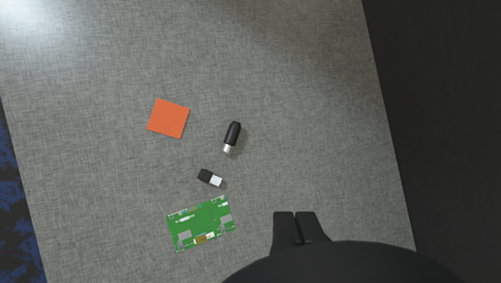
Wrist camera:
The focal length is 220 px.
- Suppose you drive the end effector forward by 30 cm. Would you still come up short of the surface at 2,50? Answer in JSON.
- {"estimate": false}
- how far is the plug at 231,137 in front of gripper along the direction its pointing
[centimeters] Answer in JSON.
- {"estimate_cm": 20.7}
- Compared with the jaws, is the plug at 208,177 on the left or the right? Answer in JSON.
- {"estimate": "left"}
